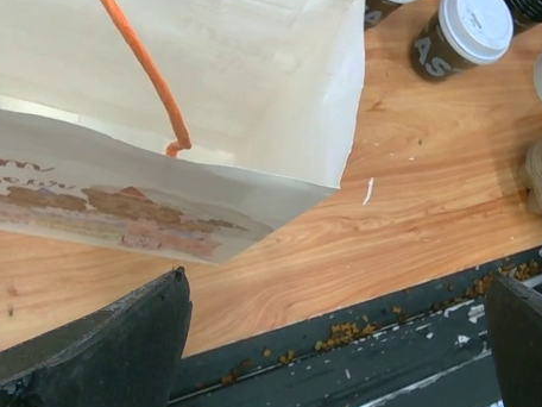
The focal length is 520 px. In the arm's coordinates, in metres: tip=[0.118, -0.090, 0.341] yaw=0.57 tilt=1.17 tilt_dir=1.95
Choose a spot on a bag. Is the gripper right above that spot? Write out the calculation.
Bag: at (37, 161)
Where the gripper would land: (179, 321)
Gap right in the picture ≈ -0.099 m
Gap up in the picture ≈ 0.063 m
Picture right, in the arm's axes = (cos(yaw), sin(yaw)) = (cos(0.57), sin(0.57)) = (0.842, 0.540)
Picture up, in the arm's axes = (-sin(yaw), cos(yaw)) = (-0.540, 0.842)
Move = gap right × picture right + gap up × picture up = -0.099 × (0.842, 0.540) + 0.063 × (-0.540, 0.842) = (-0.117, 0.000) m
Target = tip + move = (0.118, -0.090) + (-0.117, 0.000) = (0.001, -0.090) m
Length of the move = √((-0.117)² + 0.000²) = 0.117 m
Lined up (within 0.02 m)? 0.117 ≥ 0.02, so no
